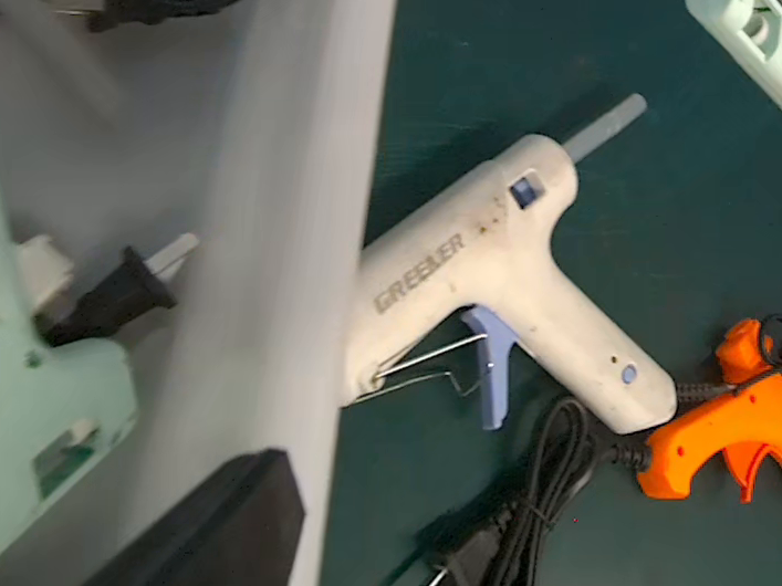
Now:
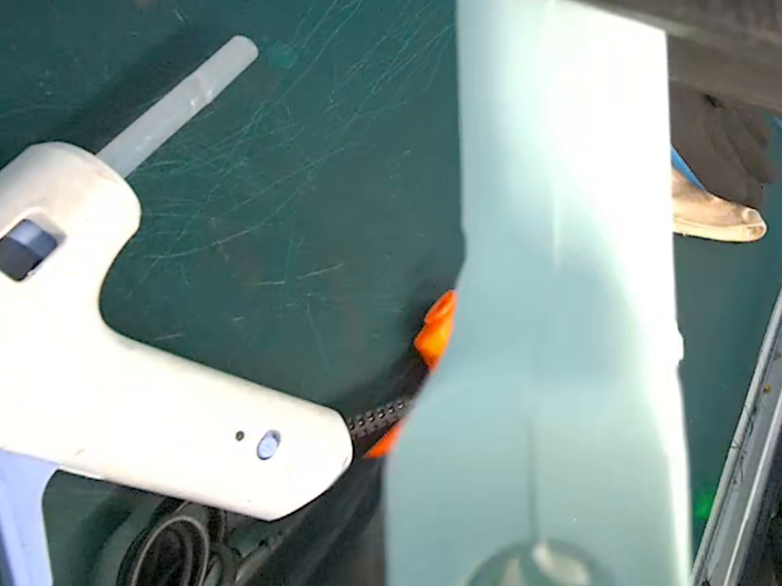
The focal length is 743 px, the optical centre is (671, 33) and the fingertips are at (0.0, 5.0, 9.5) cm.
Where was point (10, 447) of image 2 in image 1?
[499, 313]
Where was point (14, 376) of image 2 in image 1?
[512, 266]
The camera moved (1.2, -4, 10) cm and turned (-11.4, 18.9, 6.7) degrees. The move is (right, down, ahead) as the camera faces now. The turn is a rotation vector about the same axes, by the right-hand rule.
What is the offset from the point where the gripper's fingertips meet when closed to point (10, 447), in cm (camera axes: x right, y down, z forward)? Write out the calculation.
In image 1: (499, 313)
Lens distortion: small
Corrected for the turn = (499, 313) rotated by (11.4, -18.9, -6.7) degrees = (258, 213)
Disparity in x = 258 − 10 = 248 px
Pixels from centre = 258 − 671 = -413 px
Depth = (focal length × move right − pixels from centre × move ahead) / disparity = (743 × 1.2 − (-413) × 10) / 248 = (891.6 − (-4130)) / 248 = 5021.6 / 248 = 20.2 cm
Right of the camera ≈ -18.0 cm
Down from the camera ≈ 10.5 cm
From the fingertips = (right, down, depth) − fingertips = (-18.0, 10.5, 20.2) − (0.0, 5.0, 9.5) = (-18.0, 5.5, 10.7) cm
Between the fingers? no
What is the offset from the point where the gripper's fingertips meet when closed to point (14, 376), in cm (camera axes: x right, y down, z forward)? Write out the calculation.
In image 1: (512, 266)
Lens distortion: small
Corrected for the turn = (512, 266) rotated by (11.4, -18.9, -6.7) degrees = (264, 163)
Disparity in x = 264 − 14 = 250 px
Pixels from centre = 264 − 671 = -407 px
Depth = (focal length × move right − pixels from centre × move ahead) / disparity = (743 × 1.2 − (-407) × 10) / 250 = (891.6 − (-4070)) / 250 = 4961.6 / 250 = 19.8 cm
Right of the camera ≈ -17.6 cm
Down from the camera ≈ 8.5 cm
From the fingertips = (right, down, depth) − fingertips = (-17.6, 8.5, 19.8) − (0.0, 5.0, 9.5) = (-17.6, 3.5, 10.3) cm
Between the fingers? no
